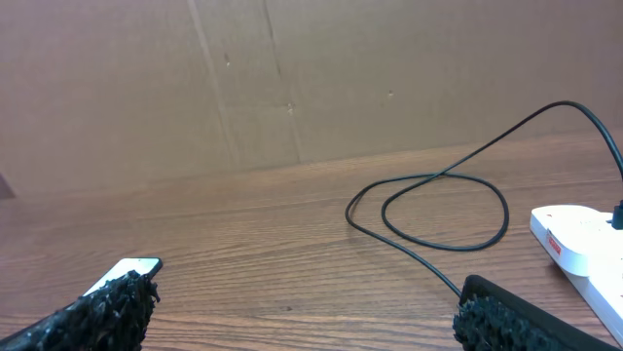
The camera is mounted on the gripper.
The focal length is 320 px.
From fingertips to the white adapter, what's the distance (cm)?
28.9 cm
